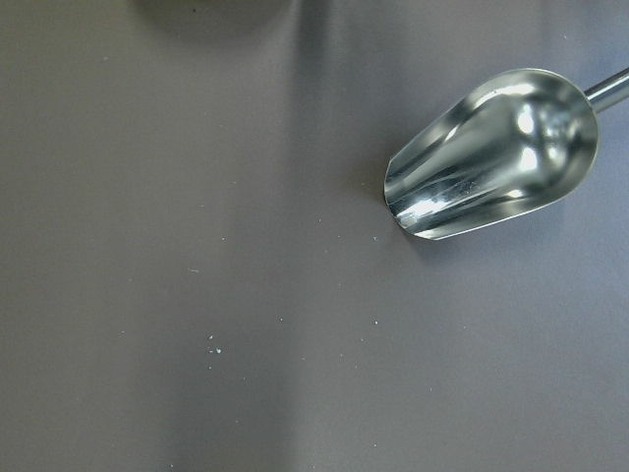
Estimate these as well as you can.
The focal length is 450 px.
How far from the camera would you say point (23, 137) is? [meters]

0.354 meters

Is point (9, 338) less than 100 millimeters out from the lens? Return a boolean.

false

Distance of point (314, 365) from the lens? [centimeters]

33.2 centimeters

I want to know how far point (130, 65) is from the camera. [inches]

14.2 inches

